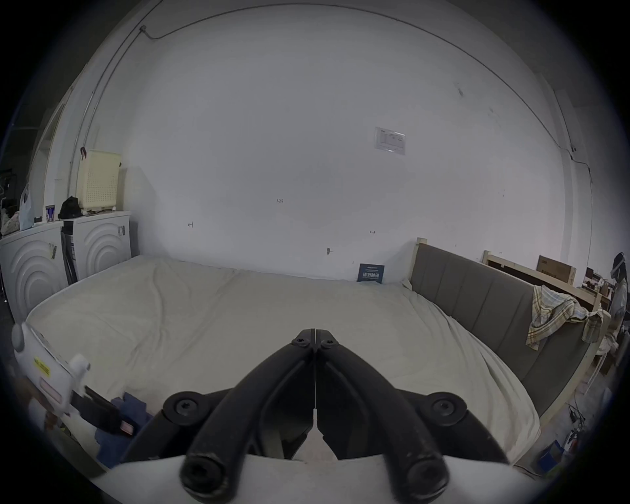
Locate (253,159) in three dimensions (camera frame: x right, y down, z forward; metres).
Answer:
(-0.391, -0.593, 1.054)

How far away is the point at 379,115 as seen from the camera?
1004mm

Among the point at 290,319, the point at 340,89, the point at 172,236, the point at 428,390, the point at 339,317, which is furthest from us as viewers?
the point at 172,236

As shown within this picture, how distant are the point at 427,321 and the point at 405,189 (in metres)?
0.858

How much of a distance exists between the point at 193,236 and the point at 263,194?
0.593 meters

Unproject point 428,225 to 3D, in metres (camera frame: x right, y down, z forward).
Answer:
(0.812, -0.190, 1.171)

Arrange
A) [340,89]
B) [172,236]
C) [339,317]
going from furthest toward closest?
[172,236] → [340,89] → [339,317]

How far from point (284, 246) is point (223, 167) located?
0.671 m

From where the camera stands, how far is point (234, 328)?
560 millimetres

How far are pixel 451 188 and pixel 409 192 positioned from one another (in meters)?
0.397

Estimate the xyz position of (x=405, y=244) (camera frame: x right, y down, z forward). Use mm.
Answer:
(628, -52, 1195)

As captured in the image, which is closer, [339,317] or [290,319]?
[290,319]

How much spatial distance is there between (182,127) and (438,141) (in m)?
1.940

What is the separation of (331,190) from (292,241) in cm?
40.0

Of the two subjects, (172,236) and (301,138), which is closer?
(301,138)

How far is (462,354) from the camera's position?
1.453ft

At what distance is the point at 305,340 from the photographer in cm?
9.6

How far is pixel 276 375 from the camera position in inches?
2.56

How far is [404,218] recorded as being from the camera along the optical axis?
115.8cm

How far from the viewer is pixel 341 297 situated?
3.023 ft

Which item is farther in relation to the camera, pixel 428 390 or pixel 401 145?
pixel 401 145

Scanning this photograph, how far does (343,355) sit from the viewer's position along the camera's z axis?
80mm

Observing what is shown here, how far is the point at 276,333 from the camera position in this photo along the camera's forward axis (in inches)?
22.64
